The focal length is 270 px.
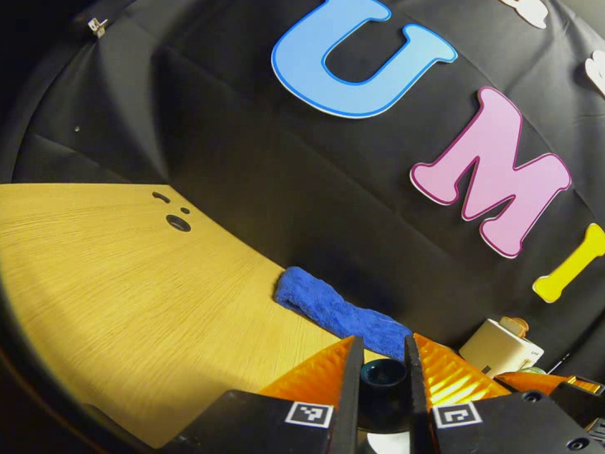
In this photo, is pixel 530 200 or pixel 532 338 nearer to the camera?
pixel 530 200

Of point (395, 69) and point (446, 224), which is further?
point (446, 224)

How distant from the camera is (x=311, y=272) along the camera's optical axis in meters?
0.604

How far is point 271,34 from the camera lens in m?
0.439

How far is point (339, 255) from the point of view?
575 millimetres

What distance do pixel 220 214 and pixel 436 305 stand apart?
57.4 cm

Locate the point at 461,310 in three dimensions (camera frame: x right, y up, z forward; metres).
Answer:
(0.385, -0.252, 0.561)

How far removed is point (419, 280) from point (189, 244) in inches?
19.47

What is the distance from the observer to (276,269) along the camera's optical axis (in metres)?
0.598

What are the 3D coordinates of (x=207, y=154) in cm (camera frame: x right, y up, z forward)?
(-22.8, 17.7, 56.5)

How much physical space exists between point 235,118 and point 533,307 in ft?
3.104

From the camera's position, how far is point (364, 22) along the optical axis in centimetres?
39.9

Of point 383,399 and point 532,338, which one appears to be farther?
point 532,338

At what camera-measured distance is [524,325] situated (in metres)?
0.484

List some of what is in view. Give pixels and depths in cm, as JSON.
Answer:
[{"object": "teacup lid", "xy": [383, 401], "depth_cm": 9.2}, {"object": "small white box", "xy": [500, 347], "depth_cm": 46.4}, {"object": "blue cloth", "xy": [336, 310], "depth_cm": 51.2}]

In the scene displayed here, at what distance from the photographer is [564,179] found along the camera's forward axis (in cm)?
40.3

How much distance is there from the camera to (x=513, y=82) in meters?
0.381

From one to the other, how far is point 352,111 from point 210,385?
0.530 metres
